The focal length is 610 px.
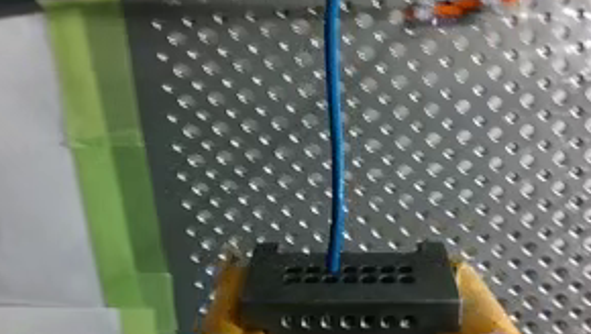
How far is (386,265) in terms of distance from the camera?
0.12m

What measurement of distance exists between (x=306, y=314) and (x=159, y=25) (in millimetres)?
330

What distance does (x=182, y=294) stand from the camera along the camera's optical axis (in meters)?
0.45

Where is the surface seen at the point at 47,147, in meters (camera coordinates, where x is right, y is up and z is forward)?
(-0.168, 0.013, 0.434)

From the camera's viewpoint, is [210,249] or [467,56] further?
[210,249]

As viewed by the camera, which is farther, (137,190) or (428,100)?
(137,190)

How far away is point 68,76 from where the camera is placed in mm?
422

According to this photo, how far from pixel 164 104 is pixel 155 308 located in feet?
0.49

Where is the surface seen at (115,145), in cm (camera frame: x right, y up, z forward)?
(-12.1, 1.4, 42.7)

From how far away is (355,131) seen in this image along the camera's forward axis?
407 mm

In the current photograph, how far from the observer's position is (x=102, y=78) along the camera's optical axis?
0.42m

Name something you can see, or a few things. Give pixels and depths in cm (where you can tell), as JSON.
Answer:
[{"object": "thin blue cable", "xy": [339, 125]}, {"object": "dark grey perforated connector block", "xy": [349, 280], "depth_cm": 11.8}, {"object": "perforated metal table", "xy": [565, 194], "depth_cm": 39.3}]

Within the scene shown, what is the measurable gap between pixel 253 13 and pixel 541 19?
0.18 m

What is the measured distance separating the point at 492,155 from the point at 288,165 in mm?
135

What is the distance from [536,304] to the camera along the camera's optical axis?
1.355ft

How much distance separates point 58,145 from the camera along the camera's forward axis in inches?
17.05

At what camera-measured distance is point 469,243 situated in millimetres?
409

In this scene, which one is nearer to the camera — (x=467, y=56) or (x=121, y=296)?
(x=467, y=56)
